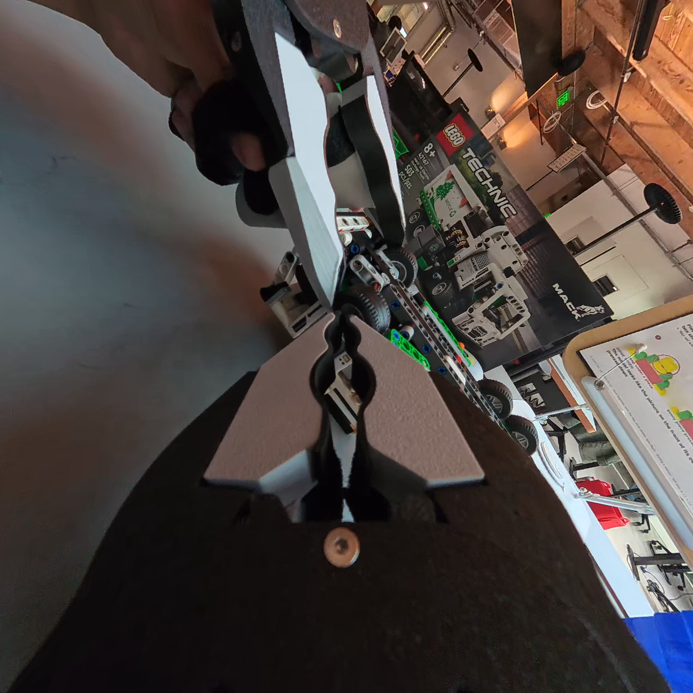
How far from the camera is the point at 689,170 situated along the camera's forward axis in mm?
4441

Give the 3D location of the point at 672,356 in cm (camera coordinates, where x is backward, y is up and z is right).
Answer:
(-40.3, -1.4, 45.1)

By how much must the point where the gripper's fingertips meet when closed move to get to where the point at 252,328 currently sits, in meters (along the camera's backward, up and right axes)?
(-0.047, -0.003, -0.064)

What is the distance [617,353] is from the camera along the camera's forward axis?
0.419 m

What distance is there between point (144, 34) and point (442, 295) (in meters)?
0.427

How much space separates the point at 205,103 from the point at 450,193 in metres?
0.404

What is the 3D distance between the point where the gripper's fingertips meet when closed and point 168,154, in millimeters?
206

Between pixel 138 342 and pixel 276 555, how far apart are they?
0.452ft

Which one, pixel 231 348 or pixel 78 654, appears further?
pixel 231 348

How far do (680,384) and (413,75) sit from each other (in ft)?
5.312

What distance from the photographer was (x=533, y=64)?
15.987 feet

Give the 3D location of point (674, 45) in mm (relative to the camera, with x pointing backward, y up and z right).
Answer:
(-3657, 3789, 4120)

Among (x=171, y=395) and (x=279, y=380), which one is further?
(x=171, y=395)

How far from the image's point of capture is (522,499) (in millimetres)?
60

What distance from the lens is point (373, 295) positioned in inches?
5.72

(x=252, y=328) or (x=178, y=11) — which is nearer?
(x=178, y=11)

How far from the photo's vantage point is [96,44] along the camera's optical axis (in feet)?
0.752

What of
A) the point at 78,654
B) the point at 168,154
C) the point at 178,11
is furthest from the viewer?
the point at 168,154

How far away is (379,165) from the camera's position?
0.571ft

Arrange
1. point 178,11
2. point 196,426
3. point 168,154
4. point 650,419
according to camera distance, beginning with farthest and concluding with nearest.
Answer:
point 650,419, point 168,154, point 178,11, point 196,426

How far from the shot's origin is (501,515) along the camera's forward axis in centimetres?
5.8

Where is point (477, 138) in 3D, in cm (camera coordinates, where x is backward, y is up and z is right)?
(-40.9, 29.3, 18.5)

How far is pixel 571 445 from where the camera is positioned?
3853 mm

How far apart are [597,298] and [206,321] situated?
1.474ft

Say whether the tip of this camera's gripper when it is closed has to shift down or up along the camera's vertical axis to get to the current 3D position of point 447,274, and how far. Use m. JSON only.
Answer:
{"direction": "up", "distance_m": 0.099}

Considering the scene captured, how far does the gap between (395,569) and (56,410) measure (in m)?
0.137

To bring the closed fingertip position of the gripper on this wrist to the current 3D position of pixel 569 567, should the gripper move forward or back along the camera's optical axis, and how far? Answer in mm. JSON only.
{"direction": "back", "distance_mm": 102}
